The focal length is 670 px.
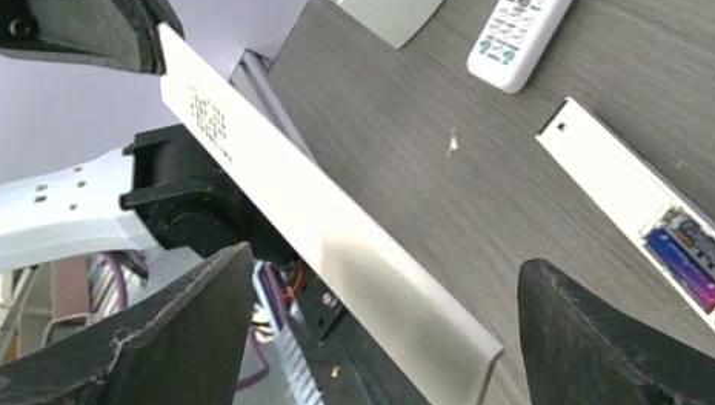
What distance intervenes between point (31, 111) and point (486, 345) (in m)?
0.732

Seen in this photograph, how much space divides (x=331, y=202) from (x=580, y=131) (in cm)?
22.8

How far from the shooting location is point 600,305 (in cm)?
10.7

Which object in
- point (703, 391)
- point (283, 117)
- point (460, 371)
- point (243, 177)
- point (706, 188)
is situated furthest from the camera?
point (283, 117)

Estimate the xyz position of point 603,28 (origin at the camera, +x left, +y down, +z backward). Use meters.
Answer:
(-0.142, -0.100, -0.373)

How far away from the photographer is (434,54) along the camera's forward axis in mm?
497

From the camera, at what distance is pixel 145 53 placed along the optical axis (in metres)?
0.206

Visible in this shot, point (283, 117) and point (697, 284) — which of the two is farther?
point (283, 117)

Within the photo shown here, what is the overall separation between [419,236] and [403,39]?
169mm

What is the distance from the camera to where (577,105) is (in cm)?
34.5

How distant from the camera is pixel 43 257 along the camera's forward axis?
48.5 centimetres

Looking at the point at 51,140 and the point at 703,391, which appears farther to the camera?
the point at 51,140

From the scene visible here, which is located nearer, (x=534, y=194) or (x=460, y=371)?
(x=460, y=371)

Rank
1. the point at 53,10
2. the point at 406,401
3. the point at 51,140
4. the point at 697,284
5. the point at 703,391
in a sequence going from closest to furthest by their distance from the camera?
the point at 703,391
the point at 53,10
the point at 697,284
the point at 406,401
the point at 51,140

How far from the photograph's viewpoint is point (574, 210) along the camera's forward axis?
35.7cm

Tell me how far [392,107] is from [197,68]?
34.2 centimetres

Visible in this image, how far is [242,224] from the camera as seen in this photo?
486 millimetres

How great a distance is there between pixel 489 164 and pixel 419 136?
0.080 meters

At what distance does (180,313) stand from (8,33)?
0.611ft

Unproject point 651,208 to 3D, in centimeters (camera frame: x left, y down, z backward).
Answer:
(-13.4, 0.3, -29.5)

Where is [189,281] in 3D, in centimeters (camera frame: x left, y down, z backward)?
(2.9, 1.4, -11.9)

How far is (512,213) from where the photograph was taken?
15.44 inches

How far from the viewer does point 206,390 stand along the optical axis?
11.6 cm
